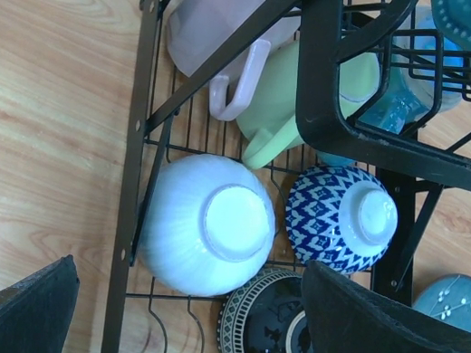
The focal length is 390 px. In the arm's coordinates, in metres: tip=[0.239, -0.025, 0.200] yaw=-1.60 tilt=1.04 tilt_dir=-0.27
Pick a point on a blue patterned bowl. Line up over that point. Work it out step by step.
Blue patterned bowl: pixel (341, 207)
Going straight down, the gripper lands at: (100, 261)
Gap right in the picture: about 0.195 m
Gap up in the picture: about 0.050 m
Picture right, in the arm's axes = (cos(yaw), sin(yaw)) = (cos(-1.60), sin(-1.60)) = (-0.029, -1.000)
Picture up, in the arm's axes = (-sin(yaw), cos(yaw)) = (1.000, -0.029)
Move = gap right * picture right + gap up * picture up = 0.195 * (-0.029, -1.000) + 0.050 * (1.000, -0.029) = (0.044, -0.196) m
Goal = tip + move = (0.239, -0.025) + (0.044, -0.196) = (0.283, -0.221) m
Length of the move = sqrt(0.044^2 + (-0.196)^2) = 0.201 m
Lined up before moving (within 0.02 m)? 0.201 >= 0.02, so no
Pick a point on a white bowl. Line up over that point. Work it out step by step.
White bowl: pixel (208, 225)
Going straight down, the gripper lands at: (100, 261)
Gap right in the picture: about 0.056 m
Gap up in the picture: about 0.026 m
Picture right, in the arm's axes = (cos(yaw), sin(yaw)) = (cos(-1.60), sin(-1.60)) = (-0.029, -1.000)
Picture up, in the arm's axes = (-sin(yaw), cos(yaw)) = (1.000, -0.029)
Move = gap right * picture right + gap up * picture up = 0.056 * (-0.029, -1.000) + 0.026 * (1.000, -0.029) = (0.024, -0.057) m
Goal = tip + move = (0.239, -0.025) + (0.024, -0.057) = (0.263, -0.082) m
Length of the move = sqrt(0.024^2 + (-0.057)^2) = 0.062 m
Lined up before moving (within 0.02 m)? 0.062 >= 0.02, so no
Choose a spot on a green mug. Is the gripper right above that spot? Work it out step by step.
Green mug: pixel (266, 119)
Going straight down, the gripper lands at: (100, 261)
Gap right in the picture: about 0.119 m
Gap up in the picture: about 0.118 m
Picture right, in the arm's axes = (cos(yaw), sin(yaw)) = (cos(-1.60), sin(-1.60)) = (-0.029, -1.000)
Picture up, in the arm's axes = (-sin(yaw), cos(yaw)) = (1.000, -0.029)
Move = gap right * picture right + gap up * picture up = 0.119 * (-0.029, -1.000) + 0.118 * (1.000, -0.029) = (0.115, -0.122) m
Goal = tip + move = (0.239, -0.025) + (0.115, -0.122) = (0.354, -0.147) m
Length of the move = sqrt(0.115^2 + (-0.122)^2) = 0.168 m
Lined up (within 0.02 m)? 0.168 >= 0.02, so no
